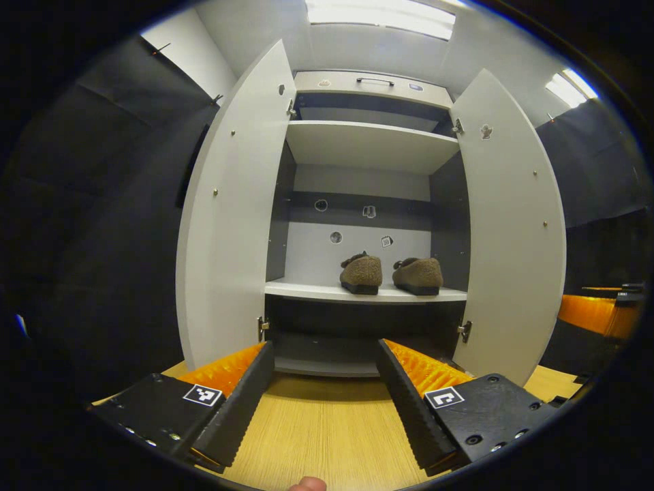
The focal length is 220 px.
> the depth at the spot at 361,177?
~72.9 cm.
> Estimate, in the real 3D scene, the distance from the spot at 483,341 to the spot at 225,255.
~48.6 cm.
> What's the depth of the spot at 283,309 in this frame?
~66.9 cm.
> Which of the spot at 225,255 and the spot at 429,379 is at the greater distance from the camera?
The spot at 225,255.
